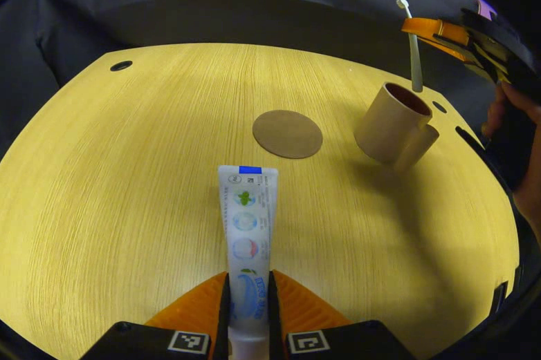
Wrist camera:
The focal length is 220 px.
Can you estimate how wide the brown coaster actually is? Approx. 97 millimeters.
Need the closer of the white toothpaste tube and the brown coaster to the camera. The white toothpaste tube.
